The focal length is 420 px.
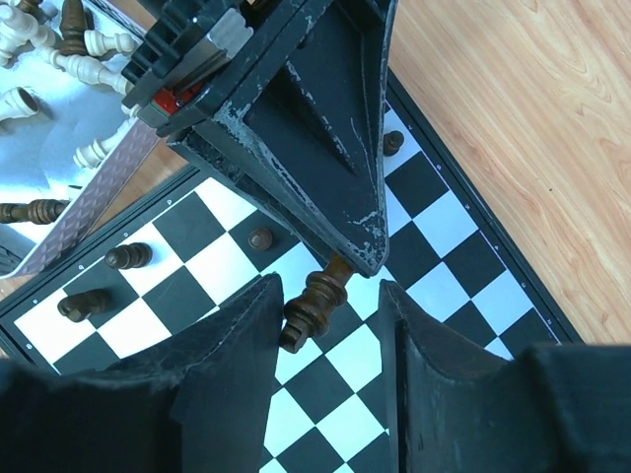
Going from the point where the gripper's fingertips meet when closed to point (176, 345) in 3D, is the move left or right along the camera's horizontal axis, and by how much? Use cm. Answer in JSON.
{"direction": "left", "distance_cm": 3.3}

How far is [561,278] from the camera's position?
32.6 cm

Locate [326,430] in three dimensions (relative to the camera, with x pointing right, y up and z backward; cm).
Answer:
(0.8, -13.6, -29.7)

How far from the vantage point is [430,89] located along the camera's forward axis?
1.035ft

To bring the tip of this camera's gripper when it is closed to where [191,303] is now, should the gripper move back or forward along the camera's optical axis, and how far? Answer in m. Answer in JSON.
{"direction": "forward", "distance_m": 0.141}

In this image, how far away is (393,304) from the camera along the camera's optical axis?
4.27 inches

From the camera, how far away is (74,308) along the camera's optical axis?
25.1 centimetres

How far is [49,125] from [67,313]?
136 millimetres

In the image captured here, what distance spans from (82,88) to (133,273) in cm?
13.3

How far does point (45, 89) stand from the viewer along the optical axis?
0.980 feet

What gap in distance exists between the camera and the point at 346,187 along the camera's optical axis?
14.0 centimetres

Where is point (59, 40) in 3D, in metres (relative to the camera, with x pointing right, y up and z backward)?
(-0.172, 0.132, -0.295)

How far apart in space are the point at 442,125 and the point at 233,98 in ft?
0.827

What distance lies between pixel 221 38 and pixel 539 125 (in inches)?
12.20

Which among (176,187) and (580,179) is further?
(580,179)

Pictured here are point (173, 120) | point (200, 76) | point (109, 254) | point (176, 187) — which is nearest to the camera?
point (200, 76)

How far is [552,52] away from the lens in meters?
0.320

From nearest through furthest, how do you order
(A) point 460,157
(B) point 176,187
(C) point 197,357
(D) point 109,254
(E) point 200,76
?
1. (C) point 197,357
2. (E) point 200,76
3. (D) point 109,254
4. (B) point 176,187
5. (A) point 460,157

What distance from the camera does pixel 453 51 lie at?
1.035 feet

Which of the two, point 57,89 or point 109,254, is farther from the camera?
point 57,89

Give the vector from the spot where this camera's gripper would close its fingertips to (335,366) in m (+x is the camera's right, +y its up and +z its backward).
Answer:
(0.010, -0.073, -0.147)

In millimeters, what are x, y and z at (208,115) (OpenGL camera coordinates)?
(-24, 28, -99)

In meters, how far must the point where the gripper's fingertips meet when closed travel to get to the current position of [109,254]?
0.155

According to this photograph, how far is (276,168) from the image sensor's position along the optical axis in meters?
0.114

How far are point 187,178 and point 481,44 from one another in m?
0.241

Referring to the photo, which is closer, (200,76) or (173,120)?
(200,76)

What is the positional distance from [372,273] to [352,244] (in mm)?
16
